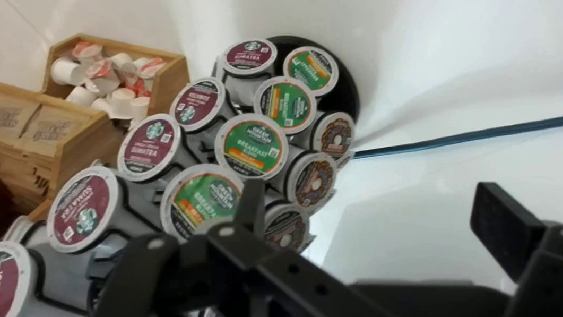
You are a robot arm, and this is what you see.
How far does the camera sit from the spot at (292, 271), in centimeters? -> Approx. 9 cm
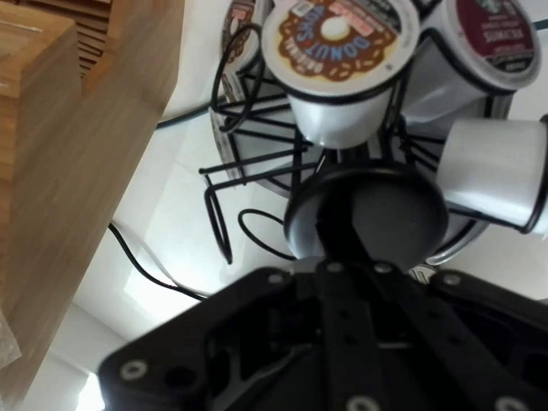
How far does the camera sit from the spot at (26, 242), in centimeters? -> Approx. 19 cm
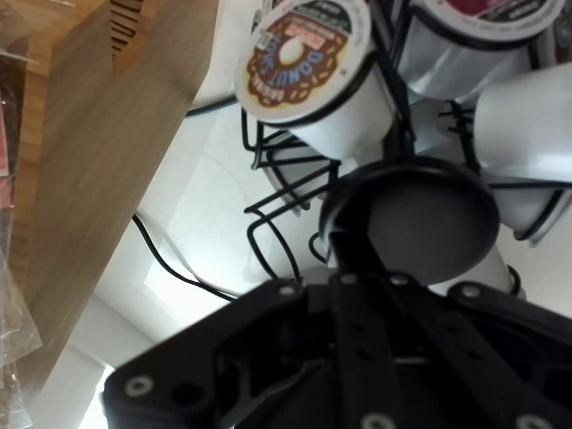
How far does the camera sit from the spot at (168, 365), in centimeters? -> Approx. 9 cm
